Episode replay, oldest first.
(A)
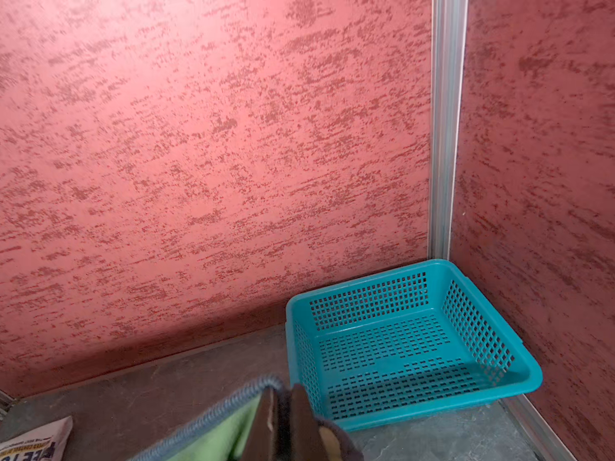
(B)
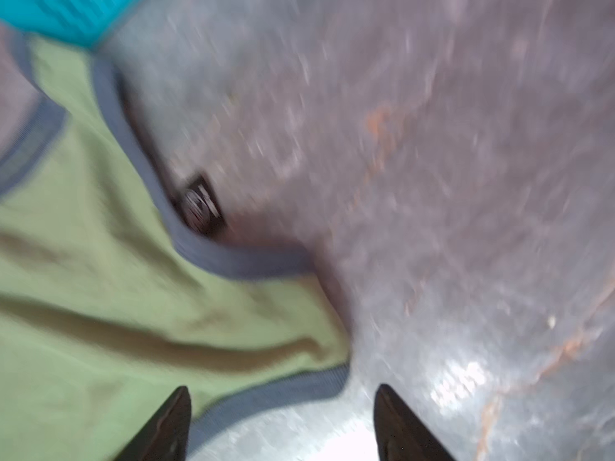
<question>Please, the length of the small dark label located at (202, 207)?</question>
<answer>Roughly 4.0cm</answer>
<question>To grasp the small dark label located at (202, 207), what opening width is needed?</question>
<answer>Roughly 2.8cm</answer>
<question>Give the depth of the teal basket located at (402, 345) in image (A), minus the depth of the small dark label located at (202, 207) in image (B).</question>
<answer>37.5cm</answer>
